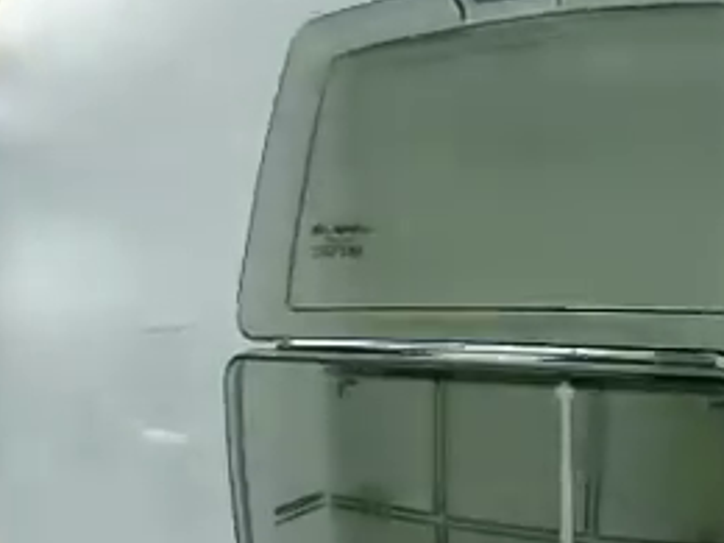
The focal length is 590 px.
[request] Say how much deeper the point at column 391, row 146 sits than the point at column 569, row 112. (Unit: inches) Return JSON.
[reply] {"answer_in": 1.2}
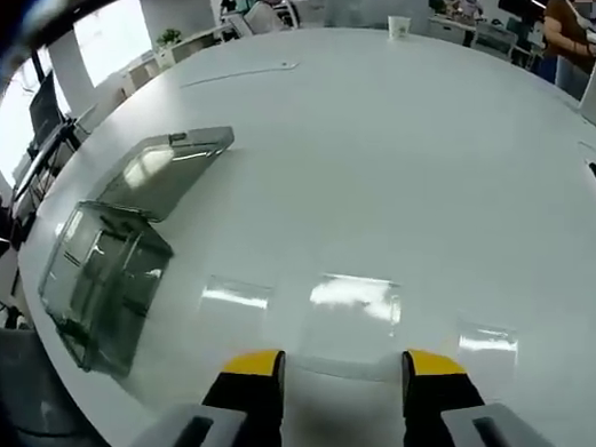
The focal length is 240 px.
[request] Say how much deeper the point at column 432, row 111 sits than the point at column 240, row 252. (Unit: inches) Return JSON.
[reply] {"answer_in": 3.0}
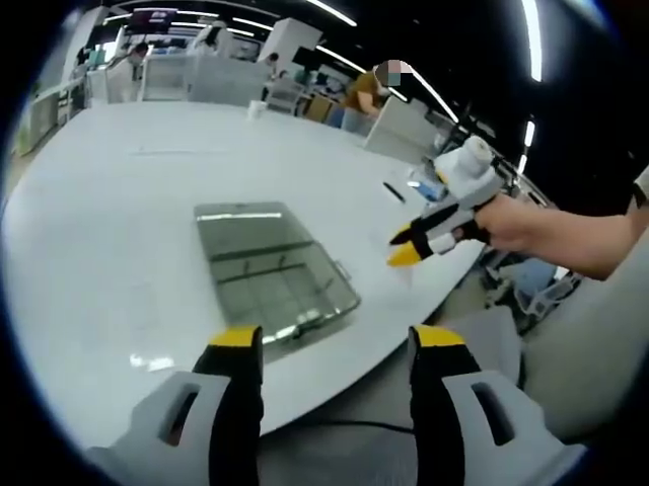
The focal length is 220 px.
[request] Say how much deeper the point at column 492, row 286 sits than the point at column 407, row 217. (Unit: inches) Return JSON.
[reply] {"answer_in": 62.2}
